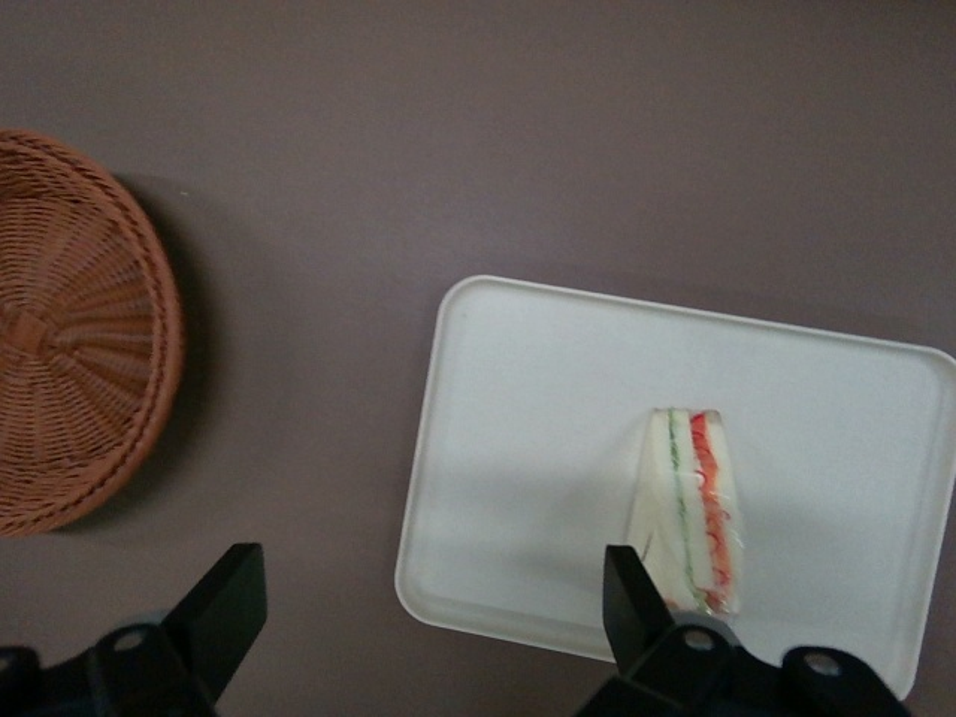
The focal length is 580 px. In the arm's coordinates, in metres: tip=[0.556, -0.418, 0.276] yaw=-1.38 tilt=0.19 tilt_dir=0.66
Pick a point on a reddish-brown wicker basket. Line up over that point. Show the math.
Reddish-brown wicker basket: pixel (73, 389)
Where the gripper would land: (496, 437)
Gap right in the image ≈ -0.328 m
Gap up in the image ≈ 0.040 m
Image right, in the arm's axes = (cos(yaw), sin(yaw)) = (cos(-1.38), sin(-1.38)) = (0.190, -0.982)
Image up, in the arm's axes = (-sin(yaw), cos(yaw)) = (0.982, 0.190)
Move = gap right * image right + gap up * image up = -0.328 * (0.190, -0.982) + 0.040 * (0.982, 0.190) = (-0.023, 0.330) m
Target = tip + move = (0.556, -0.418) + (-0.023, 0.330) = (0.533, -0.088) m
Distance to move = sqrt((-0.023)^2 + 0.330^2) = 0.331 m
Already lined up (within 0.02 m)? 0.331 >= 0.02, so no
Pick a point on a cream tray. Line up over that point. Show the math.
Cream tray: pixel (525, 448)
Where the gripper would land: (496, 437)
Gap right in the image ≈ 0.021 m
Gap up in the image ≈ -0.008 m
Image right, in the arm's axes = (cos(yaw), sin(yaw)) = (cos(-1.38), sin(-1.38)) = (0.190, -0.982)
Image up, in the arm's axes = (-sin(yaw), cos(yaw)) = (0.982, 0.190)
Move = gap right * image right + gap up * image up = 0.021 * (0.190, -0.982) + (-0.008) * (0.982, 0.190) = (-0.004, -0.022) m
Target = tip + move = (0.556, -0.418) + (-0.004, -0.022) = (0.552, -0.440) m
Distance to move = sqrt((-0.004)^2 + (-0.022)^2) = 0.022 m
Already lined up (within 0.02 m)? 0.022 >= 0.02, so no
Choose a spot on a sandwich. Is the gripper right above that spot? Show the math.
Sandwich: pixel (696, 508)
Where the gripper would land: (496, 437)
Gap right in the image ≈ 0.131 m
Gap up in the image ≈ -0.039 m
Image right, in the arm's axes = (cos(yaw), sin(yaw)) = (cos(-1.38), sin(-1.38)) = (0.190, -0.982)
Image up, in the arm's axes = (-sin(yaw), cos(yaw)) = (0.982, 0.190)
Move = gap right * image right + gap up * image up = 0.131 * (0.190, -0.982) + (-0.039) * (0.982, 0.190) = (-0.013, -0.136) m
Target = tip + move = (0.556, -0.418) + (-0.013, -0.136) = (0.543, -0.554) m
Distance to move = sqrt((-0.013)^2 + (-0.136)^2) = 0.137 m
Lined up (within 0.02 m)? 0.137 >= 0.02, so no
